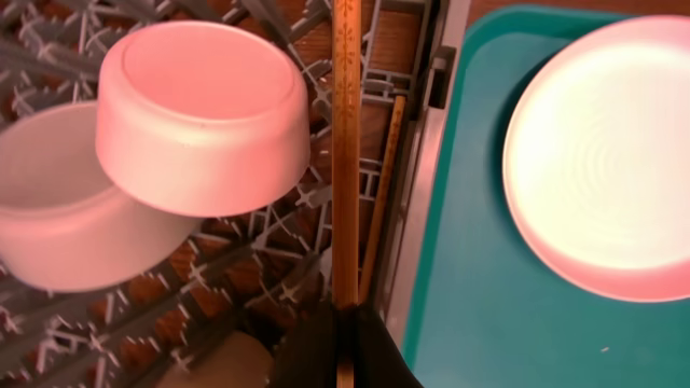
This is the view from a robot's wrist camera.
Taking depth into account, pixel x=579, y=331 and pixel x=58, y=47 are 44 centimeters apart.
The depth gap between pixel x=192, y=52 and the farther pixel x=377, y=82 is 6 centimeters.
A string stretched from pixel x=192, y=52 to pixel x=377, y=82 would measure 12 centimeters.
